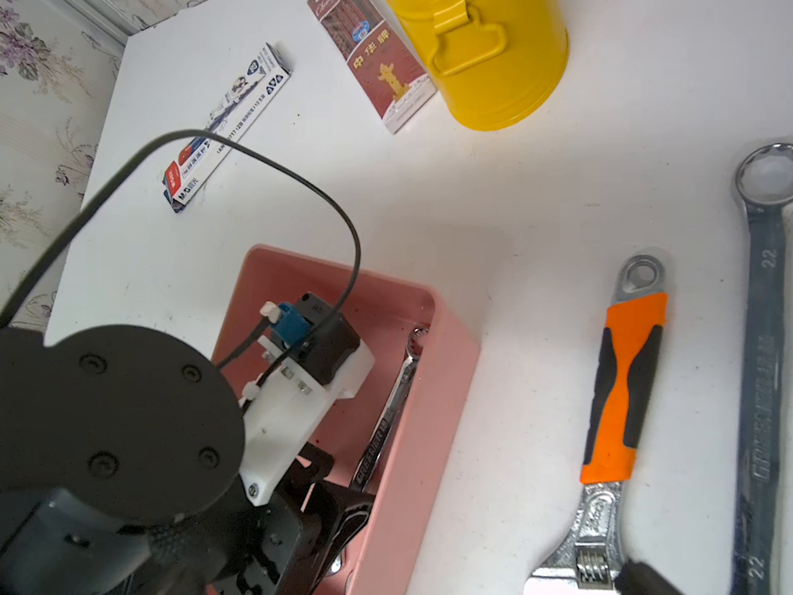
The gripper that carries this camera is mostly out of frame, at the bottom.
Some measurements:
Q: my fingertips and the wrench seen at 774,176, less than 200 mm apart?
A) No
B) Yes
A: A
Q: sideways offset the yellow cup vs gripper
A) right by 45 mm
B) left by 45 mm
A: A
Q: where's the box seen at 392,77 from the tool tip, lateral vertical and depth
A) left by 6 mm, down by 109 mm and forward by 349 mm
B) left by 6 mm, up by 109 mm and forward by 349 mm
A: B
Q: In the gripper frame, how far must I translate up or down so I'm aligned with the yellow cup?
A) down by 126 mm
B) up by 126 mm
A: B
